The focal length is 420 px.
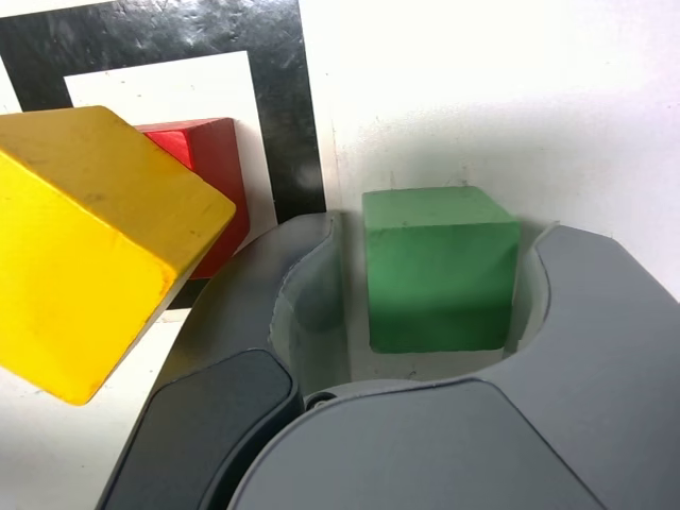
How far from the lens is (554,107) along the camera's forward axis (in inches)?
5.22

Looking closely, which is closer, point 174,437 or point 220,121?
point 174,437

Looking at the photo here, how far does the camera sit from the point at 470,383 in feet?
0.204

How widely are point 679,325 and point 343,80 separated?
108 millimetres

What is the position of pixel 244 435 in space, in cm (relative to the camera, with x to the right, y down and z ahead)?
(-1.4, 2.7, 6.2)

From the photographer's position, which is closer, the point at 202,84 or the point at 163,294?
the point at 163,294

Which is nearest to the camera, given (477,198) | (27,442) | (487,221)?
(487,221)

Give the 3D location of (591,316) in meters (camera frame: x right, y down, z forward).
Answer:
(0.045, 0.011, 0.072)

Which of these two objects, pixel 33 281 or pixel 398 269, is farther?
pixel 398 269

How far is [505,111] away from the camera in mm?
134

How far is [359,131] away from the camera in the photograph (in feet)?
0.452

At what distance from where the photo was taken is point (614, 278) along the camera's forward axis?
0.266 feet

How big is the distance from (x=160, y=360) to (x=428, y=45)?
159 millimetres

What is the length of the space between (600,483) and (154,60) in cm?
15.2

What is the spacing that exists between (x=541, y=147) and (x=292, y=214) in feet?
0.287

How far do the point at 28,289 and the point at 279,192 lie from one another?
0.288ft

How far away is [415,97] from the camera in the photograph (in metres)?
0.133

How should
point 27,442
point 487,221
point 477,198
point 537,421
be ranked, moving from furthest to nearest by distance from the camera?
point 27,442 > point 477,198 > point 487,221 > point 537,421

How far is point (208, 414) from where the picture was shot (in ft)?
0.214

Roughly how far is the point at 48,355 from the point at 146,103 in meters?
0.093

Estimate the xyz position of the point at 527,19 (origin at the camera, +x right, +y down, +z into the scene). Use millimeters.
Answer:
(57, -71, 124)

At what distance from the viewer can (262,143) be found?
14.0 cm

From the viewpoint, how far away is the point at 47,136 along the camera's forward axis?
2.91 inches
